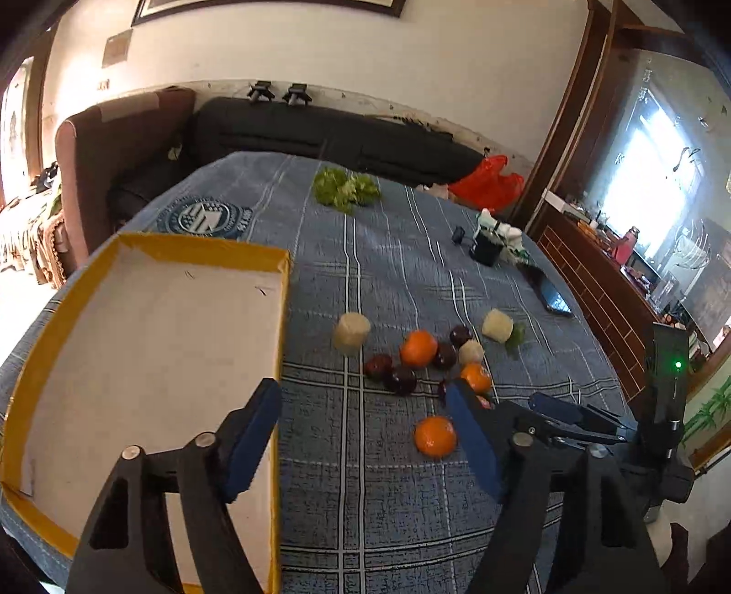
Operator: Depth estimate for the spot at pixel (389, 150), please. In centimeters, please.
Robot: 132.7 centimeters, roughly.
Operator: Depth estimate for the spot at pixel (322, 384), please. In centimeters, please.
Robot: 23.4 centimeters, roughly.
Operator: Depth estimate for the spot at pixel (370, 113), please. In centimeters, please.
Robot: 136.1 centimeters, roughly.
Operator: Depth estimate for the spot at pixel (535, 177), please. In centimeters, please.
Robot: 134.9 centimeters, roughly.
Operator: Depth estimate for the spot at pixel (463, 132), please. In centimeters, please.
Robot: 142.3 centimeters, roughly.
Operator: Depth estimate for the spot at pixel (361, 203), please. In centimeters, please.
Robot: 52.0 centimeters, roughly.
